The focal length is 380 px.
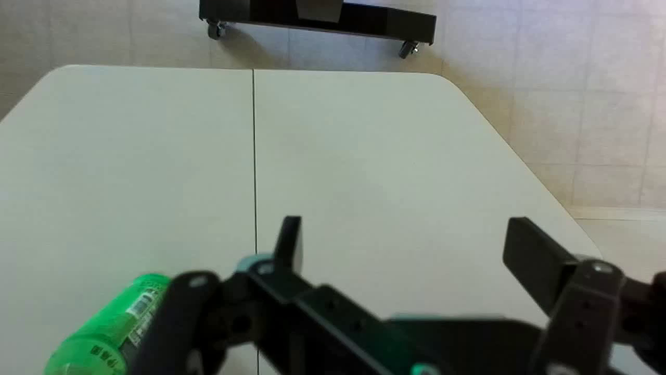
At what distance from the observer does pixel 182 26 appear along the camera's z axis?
3.690 ft

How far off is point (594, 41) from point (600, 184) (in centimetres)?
45.5

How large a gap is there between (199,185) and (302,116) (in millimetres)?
148

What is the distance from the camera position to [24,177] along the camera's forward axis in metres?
0.44

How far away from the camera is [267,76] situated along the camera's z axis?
0.44 metres

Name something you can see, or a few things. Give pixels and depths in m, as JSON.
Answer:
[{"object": "counter", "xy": [364, 156], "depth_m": 0.461}]

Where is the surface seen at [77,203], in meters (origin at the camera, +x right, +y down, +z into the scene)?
(-0.302, 0.017, 0.450)

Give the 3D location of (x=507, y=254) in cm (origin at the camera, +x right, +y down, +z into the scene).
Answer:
(7.3, 2.8, 16.1)

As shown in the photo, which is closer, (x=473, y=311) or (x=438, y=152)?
(x=438, y=152)

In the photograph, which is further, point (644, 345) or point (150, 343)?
point (644, 345)

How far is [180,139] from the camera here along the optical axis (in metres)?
0.45

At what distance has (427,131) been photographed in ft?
1.50

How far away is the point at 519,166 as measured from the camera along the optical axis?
0.47 m

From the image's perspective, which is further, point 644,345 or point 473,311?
point 473,311

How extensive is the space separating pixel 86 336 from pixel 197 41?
3.295 ft

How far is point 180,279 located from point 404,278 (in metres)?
0.41

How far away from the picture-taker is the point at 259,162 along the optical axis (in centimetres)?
45.7

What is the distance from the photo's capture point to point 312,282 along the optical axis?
0.48 m
